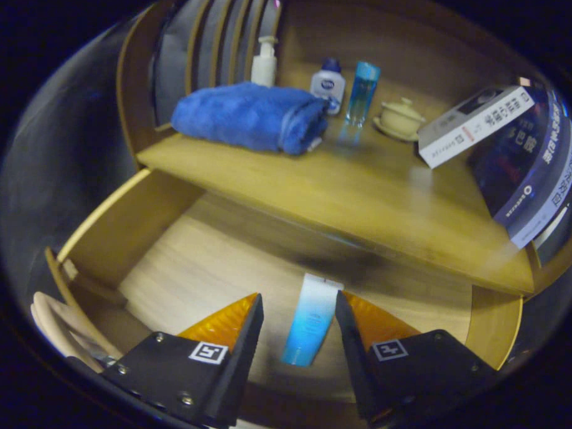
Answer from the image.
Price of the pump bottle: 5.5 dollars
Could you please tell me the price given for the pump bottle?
5.5 dollars
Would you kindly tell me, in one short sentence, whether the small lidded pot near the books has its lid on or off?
The small pot has its lid on.
I'd like the distance from the camera to the tall blue bottle at (x=361, y=93). Measure in cm. Round it. Number only.
25
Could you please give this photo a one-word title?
Shelf
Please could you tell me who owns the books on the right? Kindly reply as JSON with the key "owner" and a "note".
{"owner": null, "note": "The photo can't show who owns the books, so I'm unable to tell."}
